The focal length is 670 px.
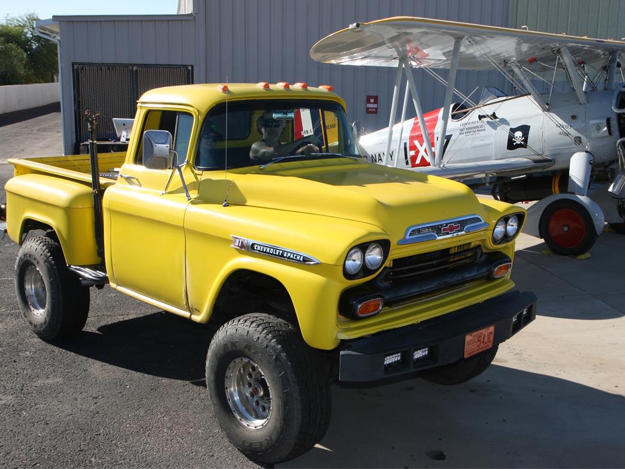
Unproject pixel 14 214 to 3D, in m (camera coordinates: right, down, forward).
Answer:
(-2.79, -0.19, 6.35)

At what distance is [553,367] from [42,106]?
133 ft

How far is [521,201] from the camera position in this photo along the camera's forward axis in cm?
1157

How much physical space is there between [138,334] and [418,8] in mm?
12519

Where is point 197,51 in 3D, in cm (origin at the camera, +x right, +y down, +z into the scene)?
(-259, -411, 1509)

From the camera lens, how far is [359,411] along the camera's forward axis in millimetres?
4877

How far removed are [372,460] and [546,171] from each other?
7555 mm

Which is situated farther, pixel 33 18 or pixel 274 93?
pixel 33 18

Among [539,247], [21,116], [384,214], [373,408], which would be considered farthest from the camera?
[21,116]

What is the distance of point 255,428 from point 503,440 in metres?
1.64

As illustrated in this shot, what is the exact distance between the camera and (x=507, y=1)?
16.8m

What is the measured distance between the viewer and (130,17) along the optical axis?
1457 cm

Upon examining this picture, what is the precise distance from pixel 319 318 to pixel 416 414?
1.58 m

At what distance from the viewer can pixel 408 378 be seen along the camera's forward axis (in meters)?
3.96

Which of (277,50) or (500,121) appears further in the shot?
(277,50)

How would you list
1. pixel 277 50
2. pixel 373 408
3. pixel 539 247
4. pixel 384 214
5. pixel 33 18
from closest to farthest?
1. pixel 384 214
2. pixel 373 408
3. pixel 539 247
4. pixel 277 50
5. pixel 33 18

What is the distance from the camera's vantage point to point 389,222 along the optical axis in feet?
13.0

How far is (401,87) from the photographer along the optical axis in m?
16.3

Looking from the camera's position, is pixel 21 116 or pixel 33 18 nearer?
pixel 21 116

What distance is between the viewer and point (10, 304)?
7.06 metres

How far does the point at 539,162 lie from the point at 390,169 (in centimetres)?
579

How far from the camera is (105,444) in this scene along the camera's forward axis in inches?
170

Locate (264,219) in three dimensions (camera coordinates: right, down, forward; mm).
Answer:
(-291, -93, 4067)
